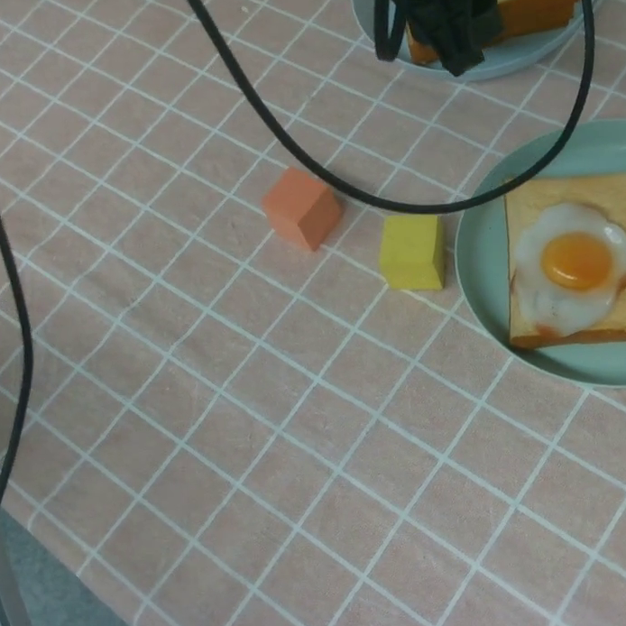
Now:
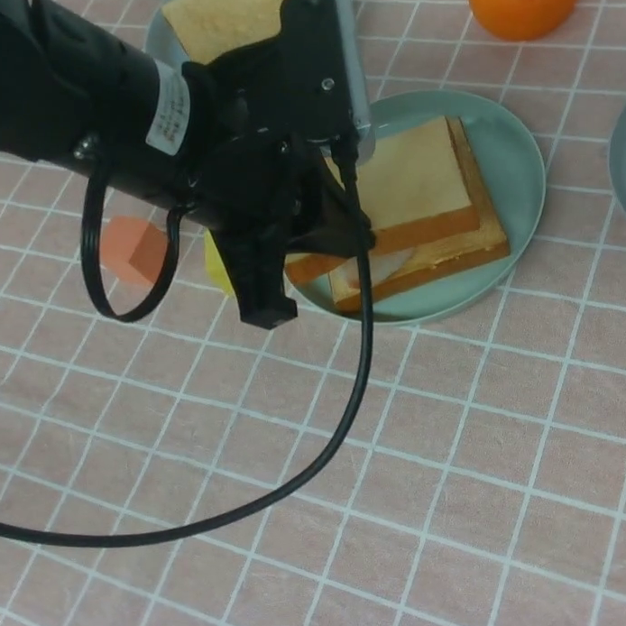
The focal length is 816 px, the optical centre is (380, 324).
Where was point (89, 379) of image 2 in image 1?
[225, 331]
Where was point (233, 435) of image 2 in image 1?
[367, 442]
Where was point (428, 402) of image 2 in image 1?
[587, 475]
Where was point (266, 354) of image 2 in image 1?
[419, 364]
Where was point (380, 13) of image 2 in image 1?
[620, 15]
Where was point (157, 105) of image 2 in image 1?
moved
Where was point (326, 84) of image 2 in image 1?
moved
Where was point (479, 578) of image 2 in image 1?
out of view
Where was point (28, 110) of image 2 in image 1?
moved
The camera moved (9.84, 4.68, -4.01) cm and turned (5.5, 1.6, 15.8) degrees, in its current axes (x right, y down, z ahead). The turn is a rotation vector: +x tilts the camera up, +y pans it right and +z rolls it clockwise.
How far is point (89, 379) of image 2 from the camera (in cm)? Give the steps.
Match in image 1: (225, 331)
Lens distortion: small
Without the rotation = (225, 331) rotated by (-5.5, -1.6, -15.8) degrees = (219, 455)
Disparity in x = 219 − 89 = 130 px
Pixels from centre = 219 − 380 = -161 px
Depth = (focal length × move right − pixels from centre × move ahead) ÷ disparity = (816 × 9.84 − (-161) × (-4.01)) ÷ 130 = (8029.44 − 645.61) ÷ 130 = 7383.83 ÷ 130 = 56.8 cm
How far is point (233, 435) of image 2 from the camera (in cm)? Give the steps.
Match in image 1: (367, 442)
Lens distortion: small
Without the rotation = (367, 442) rotated by (-5.5, -1.6, -15.8) degrees = (388, 525)
Disparity in x = 388 − 233 = 155 px
Pixels from centre = 388 − 380 = 8 px
Depth = (focal length × move right − pixels from centre × move ahead) ÷ disparity = (816 × 9.84 − 8 × (-4.01)) ÷ 155 = (8029.44 − (-32.08)) ÷ 155 = 8061.52 ÷ 155 = 52.0 cm
